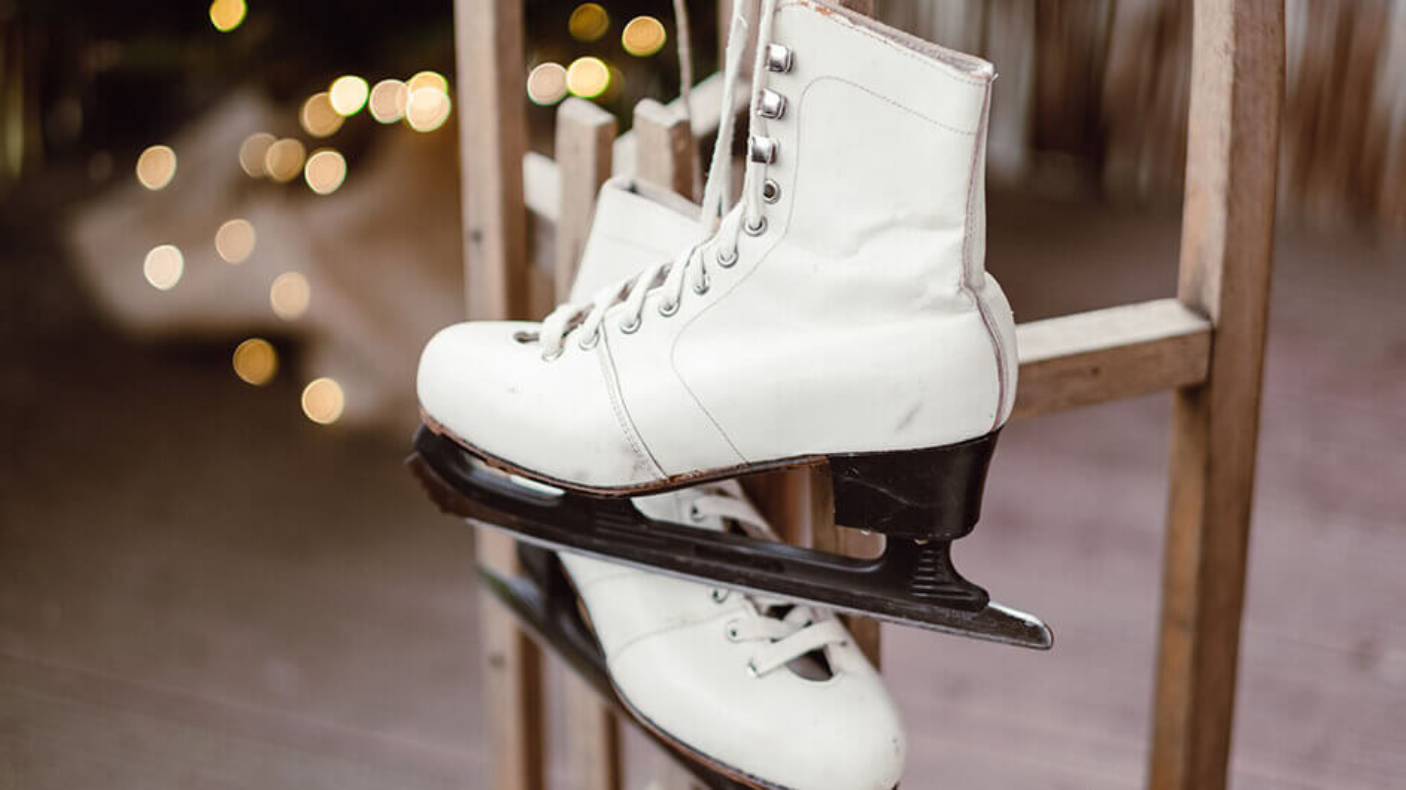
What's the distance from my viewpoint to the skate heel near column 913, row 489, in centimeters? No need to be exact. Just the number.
99

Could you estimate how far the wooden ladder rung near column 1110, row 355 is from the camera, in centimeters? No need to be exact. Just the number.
118

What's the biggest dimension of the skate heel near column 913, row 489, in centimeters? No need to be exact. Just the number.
6

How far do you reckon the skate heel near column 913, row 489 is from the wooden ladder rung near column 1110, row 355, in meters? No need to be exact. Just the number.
0.23

